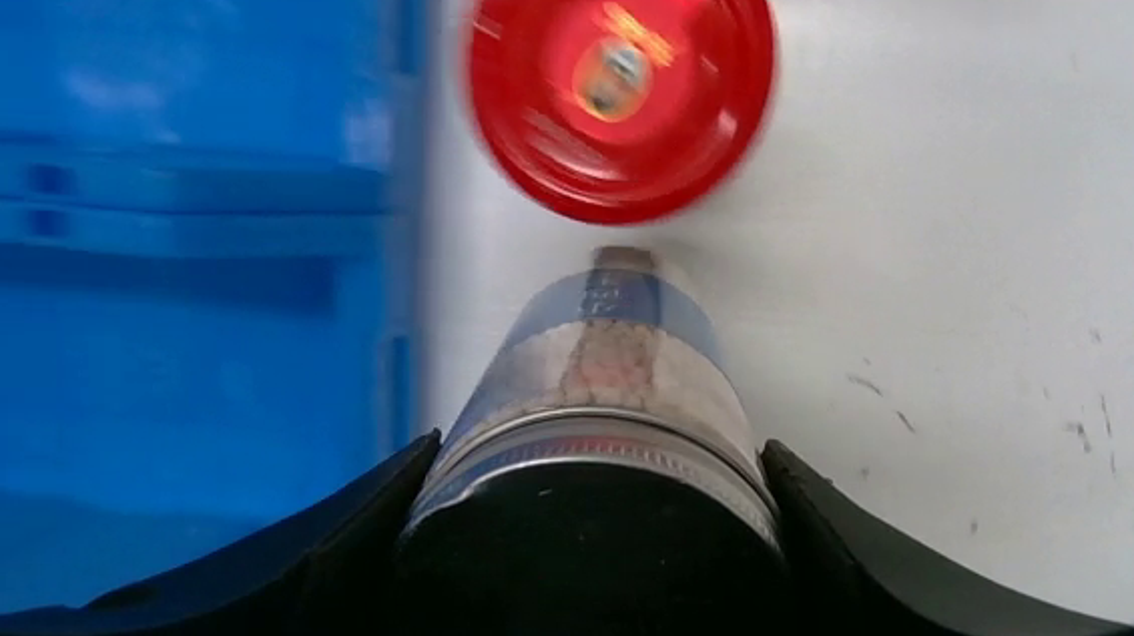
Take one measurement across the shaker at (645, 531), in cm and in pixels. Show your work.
Actual span: about 4.9 cm
Edges: (402, 531), (779, 531)
Apparent span = 779 - 402 = 377 px
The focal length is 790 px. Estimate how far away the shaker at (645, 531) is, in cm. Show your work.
Distance = focal length * actual span / apparent span = 790 * 4.9 / 377 = 10.3 cm
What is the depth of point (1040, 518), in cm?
31.5
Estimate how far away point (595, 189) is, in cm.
16.5
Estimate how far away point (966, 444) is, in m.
0.31
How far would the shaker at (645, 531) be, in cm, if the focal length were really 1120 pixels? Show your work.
Distance = focal length * actual span / apparent span = 1120 * 4.9 / 377 = 14.6 cm
